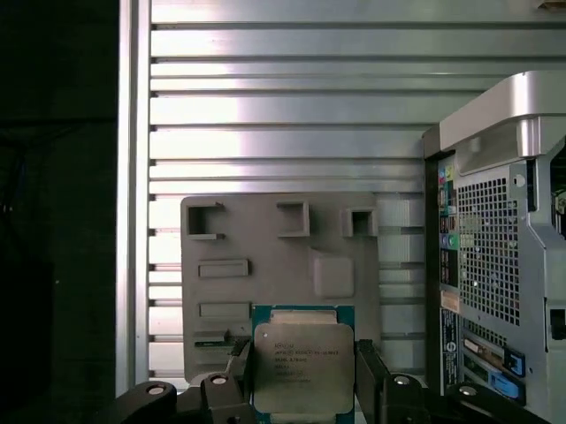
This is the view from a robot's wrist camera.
**Question:** Which would the camera see as farther away: the cpu located at column 303, row 367 or the grey plastic fixture block located at column 265, row 256?
**Answer:** the grey plastic fixture block

**Question:** what is distance of the spot at pixel column 181, row 314 to the camera
(in cm)
**Answer:** approximately 39.2 cm

**Question:** In this image, which is closer: the spot at pixel column 248, row 253 or the spot at pixel column 22, row 186?
**Answer:** the spot at pixel column 248, row 253

**Question:** Is the spot at pixel column 175, row 91 nearer the camera than the spot at pixel column 29, row 254, or is it the reverse?
**Answer:** the spot at pixel column 175, row 91

**Question:** How far away from the viewer does the spot at pixel column 147, row 306 sit, in cm?
**Answer:** approximately 39.4 cm

**Question:** Estimate how far from the lens the spot at pixel column 103, row 160 is. (in cm)
**Answer:** approximately 123.6 cm

